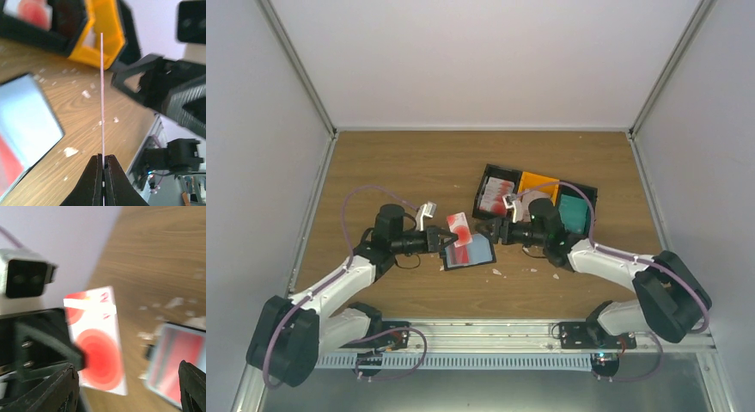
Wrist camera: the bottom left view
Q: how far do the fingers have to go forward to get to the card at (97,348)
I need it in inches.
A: About 1.7in.
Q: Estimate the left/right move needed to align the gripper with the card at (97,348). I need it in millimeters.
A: 25mm to the left.
